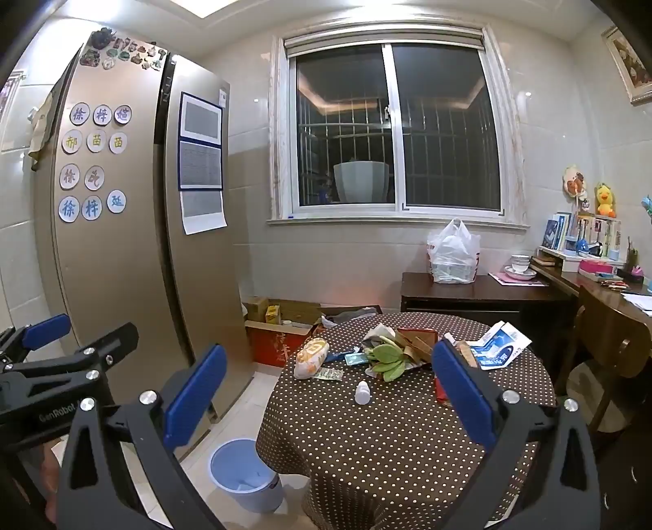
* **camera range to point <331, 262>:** 1.53 m.
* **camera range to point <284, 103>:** 1.39 m.
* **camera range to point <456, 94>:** 1.12 m.
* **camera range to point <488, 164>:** 1.20 m.
